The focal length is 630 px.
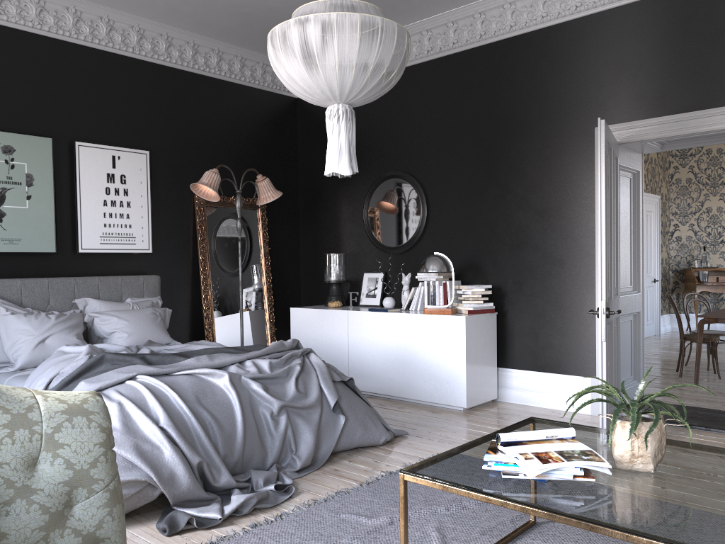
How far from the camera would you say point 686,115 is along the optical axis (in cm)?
498

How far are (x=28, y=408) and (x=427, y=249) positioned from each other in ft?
17.0

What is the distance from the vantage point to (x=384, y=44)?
3.16 m

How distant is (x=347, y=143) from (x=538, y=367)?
3.46m

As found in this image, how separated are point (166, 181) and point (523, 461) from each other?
5493 mm

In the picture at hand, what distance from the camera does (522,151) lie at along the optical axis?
5.98 metres

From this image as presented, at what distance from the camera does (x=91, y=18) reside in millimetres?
6047

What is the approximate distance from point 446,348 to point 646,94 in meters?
2.76

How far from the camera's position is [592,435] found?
287cm

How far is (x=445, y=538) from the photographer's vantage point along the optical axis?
3098 millimetres

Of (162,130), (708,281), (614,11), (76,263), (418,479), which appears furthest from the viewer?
(708,281)

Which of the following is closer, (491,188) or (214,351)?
(214,351)

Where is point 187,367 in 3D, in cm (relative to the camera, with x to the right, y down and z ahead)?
(-116, 55, 415)

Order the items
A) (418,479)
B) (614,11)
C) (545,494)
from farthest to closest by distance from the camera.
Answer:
(614,11) → (418,479) → (545,494)

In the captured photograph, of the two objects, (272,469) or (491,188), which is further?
(491,188)

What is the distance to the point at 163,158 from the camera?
6673 mm

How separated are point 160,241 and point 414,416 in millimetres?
3250

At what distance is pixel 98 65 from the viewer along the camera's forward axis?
20.2 feet

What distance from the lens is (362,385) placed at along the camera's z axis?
21.6ft

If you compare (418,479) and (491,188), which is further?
(491,188)

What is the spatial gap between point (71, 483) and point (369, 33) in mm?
2375

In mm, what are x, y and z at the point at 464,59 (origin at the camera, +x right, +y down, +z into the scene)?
(1032, -2281, 6374)

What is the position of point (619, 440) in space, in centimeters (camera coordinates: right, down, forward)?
(97, 59, 238)
